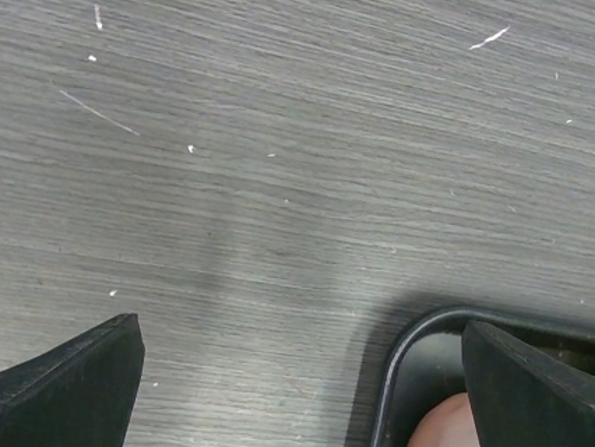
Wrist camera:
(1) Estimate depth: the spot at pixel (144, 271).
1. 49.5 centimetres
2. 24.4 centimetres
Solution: 2. 24.4 centimetres
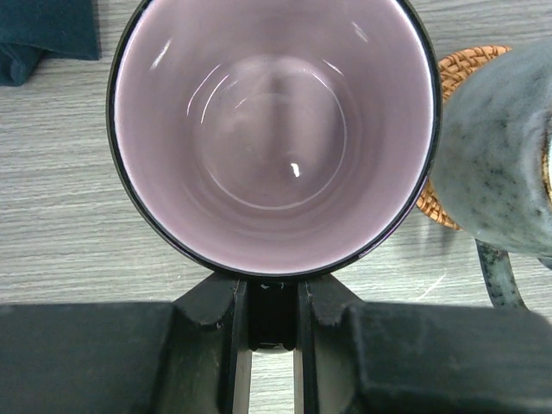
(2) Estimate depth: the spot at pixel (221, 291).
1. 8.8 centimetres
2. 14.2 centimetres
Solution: 1. 8.8 centimetres
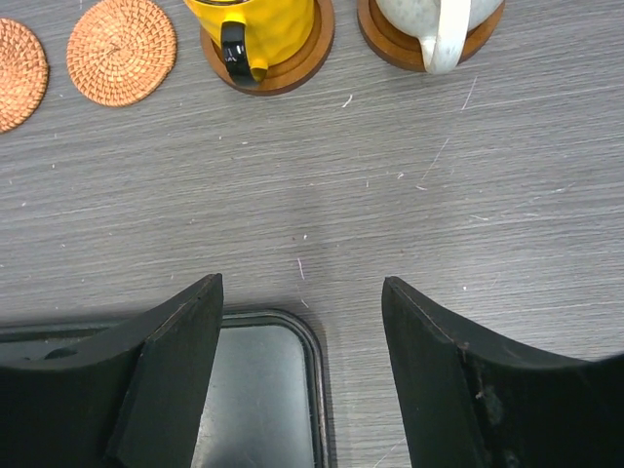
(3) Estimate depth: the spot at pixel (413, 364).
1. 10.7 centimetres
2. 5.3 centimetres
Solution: 1. 10.7 centimetres
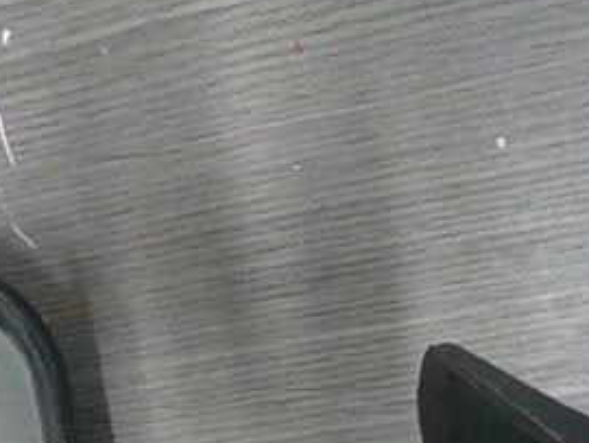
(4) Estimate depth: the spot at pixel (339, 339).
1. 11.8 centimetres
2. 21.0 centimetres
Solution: 2. 21.0 centimetres
